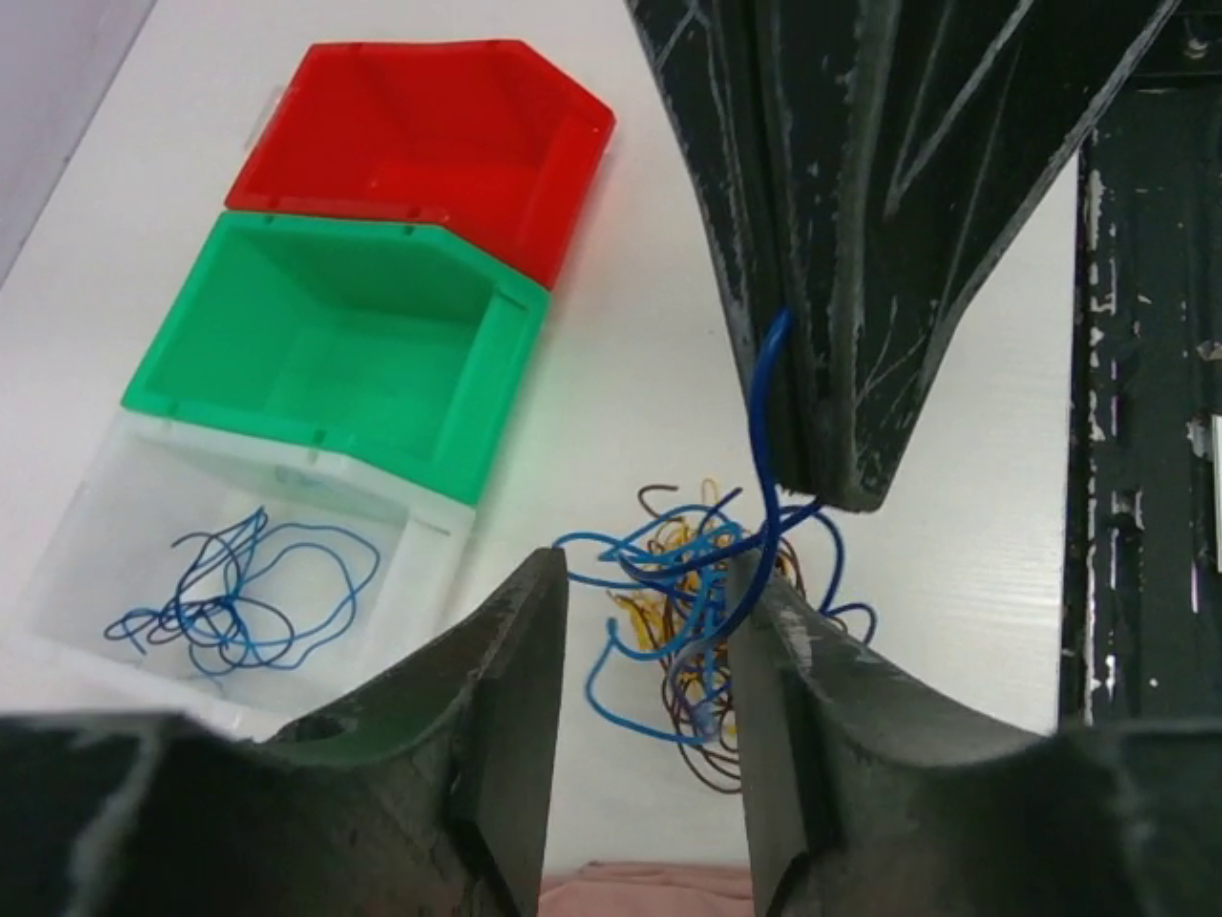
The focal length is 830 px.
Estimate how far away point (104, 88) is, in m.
0.66
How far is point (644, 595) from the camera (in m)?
0.38
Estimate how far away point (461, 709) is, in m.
0.08
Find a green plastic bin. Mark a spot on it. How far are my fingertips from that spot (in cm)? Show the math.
Where the fingertips would meet: at (645, 564), depth: about 14.9 cm
Green plastic bin: at (348, 333), depth: about 48.6 cm
Ahead = object depth - fingertip depth = 48.6 - 14.9 = 33.7 cm
Right of the fingertips: about -18.0 cm
Down from the fingertips: about -9.4 cm
Straight-line distance = sqrt(ahead^2 + right^2 + down^2) = sqrt(33.7^2 + (-18.0)^2 + (-9.4)^2) = 39.3 cm
